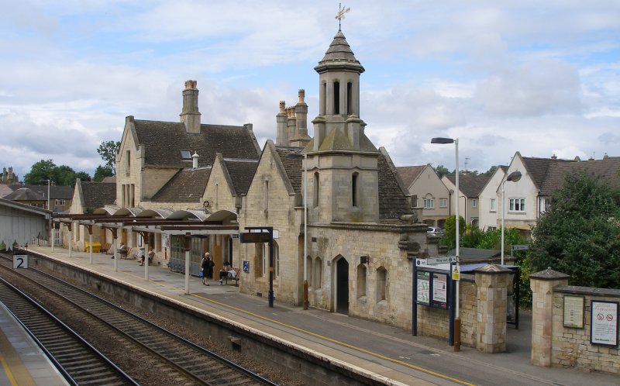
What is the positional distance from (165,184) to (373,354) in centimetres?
3188

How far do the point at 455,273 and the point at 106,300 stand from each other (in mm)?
18412

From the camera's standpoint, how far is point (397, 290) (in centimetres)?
1950

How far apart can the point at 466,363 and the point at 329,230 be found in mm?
8447

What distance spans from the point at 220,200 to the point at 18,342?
15.6m

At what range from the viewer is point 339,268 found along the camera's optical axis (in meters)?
23.7

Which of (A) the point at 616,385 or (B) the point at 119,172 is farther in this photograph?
(B) the point at 119,172

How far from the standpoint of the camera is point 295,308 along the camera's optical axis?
23391 millimetres

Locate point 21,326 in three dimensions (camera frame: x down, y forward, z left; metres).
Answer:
(4.54, 21.88, 9.80)

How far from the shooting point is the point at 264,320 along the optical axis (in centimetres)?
2067

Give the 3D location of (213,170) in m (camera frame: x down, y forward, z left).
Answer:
(-1.18, 34.50, 5.16)

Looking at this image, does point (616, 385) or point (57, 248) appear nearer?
point (616, 385)

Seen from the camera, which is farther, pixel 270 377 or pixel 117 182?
pixel 117 182

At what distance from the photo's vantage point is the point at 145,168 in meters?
44.5

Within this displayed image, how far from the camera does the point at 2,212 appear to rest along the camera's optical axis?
2591 centimetres

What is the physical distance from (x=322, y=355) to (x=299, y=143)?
30442mm

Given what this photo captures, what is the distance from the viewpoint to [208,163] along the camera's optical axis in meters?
47.0

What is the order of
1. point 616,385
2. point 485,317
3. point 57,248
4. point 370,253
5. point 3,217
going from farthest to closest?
1. point 57,248
2. point 3,217
3. point 370,253
4. point 485,317
5. point 616,385

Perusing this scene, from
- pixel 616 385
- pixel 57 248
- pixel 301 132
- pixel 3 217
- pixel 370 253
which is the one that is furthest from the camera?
pixel 57 248

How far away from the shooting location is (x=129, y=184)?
47531 mm

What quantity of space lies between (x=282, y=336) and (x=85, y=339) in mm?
7558

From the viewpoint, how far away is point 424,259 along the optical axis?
18.5m

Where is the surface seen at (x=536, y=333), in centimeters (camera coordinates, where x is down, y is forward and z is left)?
(329, 1506, -530)
